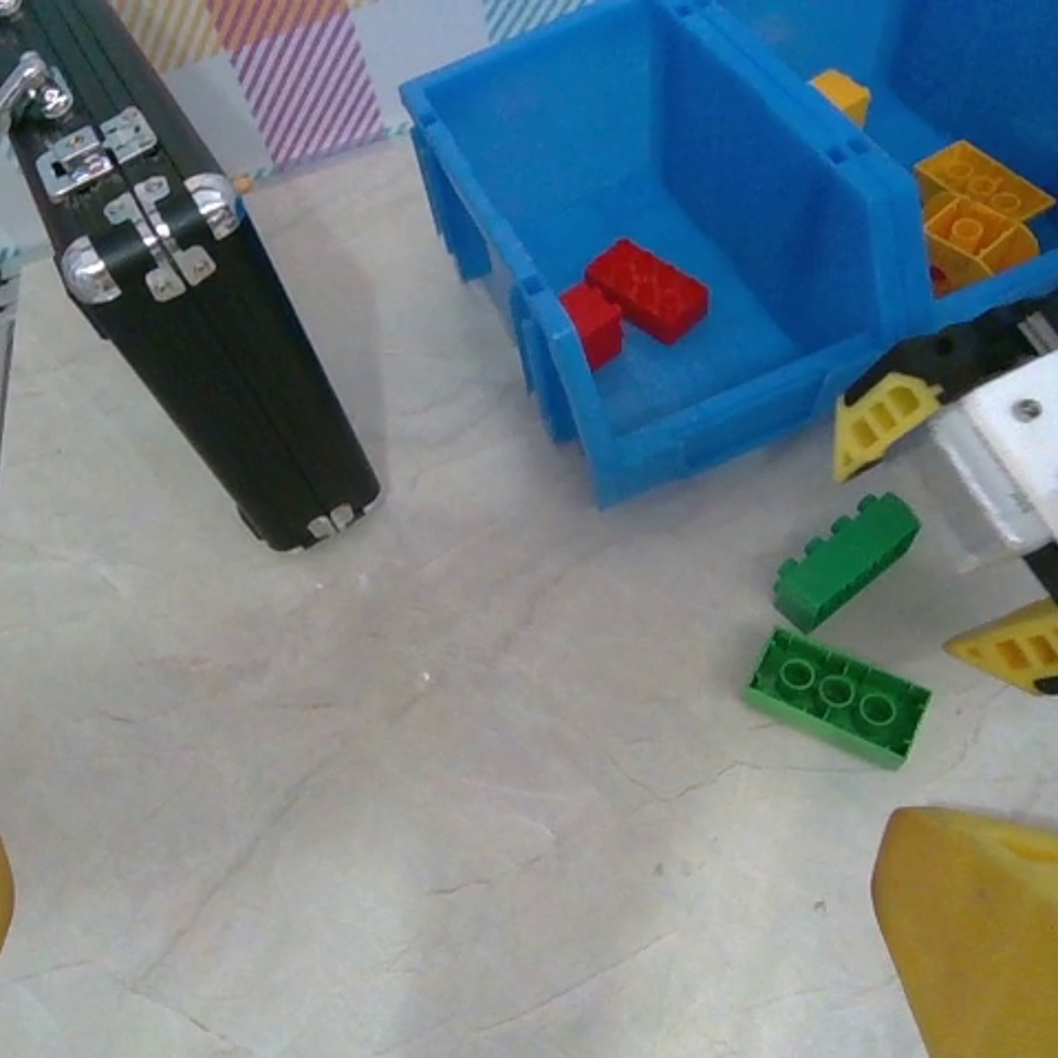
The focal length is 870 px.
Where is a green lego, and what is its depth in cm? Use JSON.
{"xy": [814, 688], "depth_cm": 35.8}
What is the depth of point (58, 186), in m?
0.293
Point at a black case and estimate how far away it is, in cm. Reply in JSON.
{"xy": [159, 252], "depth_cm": 28.2}
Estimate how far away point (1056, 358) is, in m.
0.222
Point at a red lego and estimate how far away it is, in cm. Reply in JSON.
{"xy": [657, 298], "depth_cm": 46.6}
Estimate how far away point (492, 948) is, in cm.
34.9
